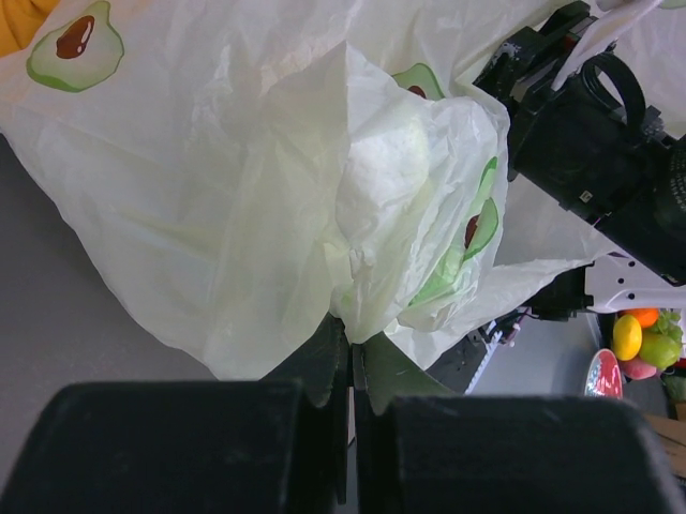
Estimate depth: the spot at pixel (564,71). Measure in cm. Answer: About 19.4 cm.
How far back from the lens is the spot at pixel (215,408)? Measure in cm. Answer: About 3.3 cm.
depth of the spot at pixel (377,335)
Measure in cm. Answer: About 11.0 cm.
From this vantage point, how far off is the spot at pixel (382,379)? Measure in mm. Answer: About 82 mm.
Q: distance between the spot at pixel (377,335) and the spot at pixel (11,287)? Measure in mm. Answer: About 256 mm.
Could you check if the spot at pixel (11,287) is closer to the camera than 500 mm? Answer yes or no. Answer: Yes.
